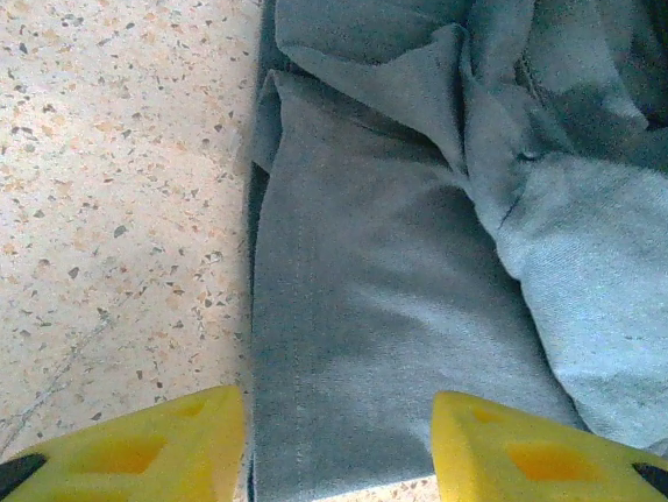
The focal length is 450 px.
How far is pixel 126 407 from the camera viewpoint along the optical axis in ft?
0.48

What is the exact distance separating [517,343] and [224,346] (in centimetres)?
11.4

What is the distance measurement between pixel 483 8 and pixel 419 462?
0.553 ft

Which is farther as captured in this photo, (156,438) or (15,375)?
(15,375)

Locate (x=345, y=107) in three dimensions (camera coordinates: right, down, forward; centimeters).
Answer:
(0.4, -5.3, 16.8)

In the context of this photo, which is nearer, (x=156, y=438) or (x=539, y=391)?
(x=156, y=438)

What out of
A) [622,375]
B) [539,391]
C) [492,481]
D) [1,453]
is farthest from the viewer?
[539,391]

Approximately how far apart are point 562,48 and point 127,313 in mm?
174

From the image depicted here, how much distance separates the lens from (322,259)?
16.3cm

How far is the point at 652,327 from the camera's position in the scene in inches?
5.53

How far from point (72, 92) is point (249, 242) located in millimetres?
75

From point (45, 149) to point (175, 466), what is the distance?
0.12 meters

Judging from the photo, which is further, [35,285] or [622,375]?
[622,375]

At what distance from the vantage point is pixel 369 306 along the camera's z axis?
0.17 metres

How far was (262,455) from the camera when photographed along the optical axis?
0.484ft

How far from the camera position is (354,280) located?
0.17 metres

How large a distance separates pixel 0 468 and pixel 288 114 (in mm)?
130

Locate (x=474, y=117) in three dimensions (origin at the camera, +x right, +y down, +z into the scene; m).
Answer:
(0.046, -0.044, 0.150)

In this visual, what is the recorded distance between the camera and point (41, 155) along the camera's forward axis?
14.0 centimetres

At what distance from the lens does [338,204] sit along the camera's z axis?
0.17 metres

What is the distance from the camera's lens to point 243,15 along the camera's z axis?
16.7cm

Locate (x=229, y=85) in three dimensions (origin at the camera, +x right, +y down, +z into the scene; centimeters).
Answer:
(-3.8, -6.0, 16.3)

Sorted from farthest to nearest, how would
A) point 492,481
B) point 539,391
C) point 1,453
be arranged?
point 539,391 → point 1,453 → point 492,481
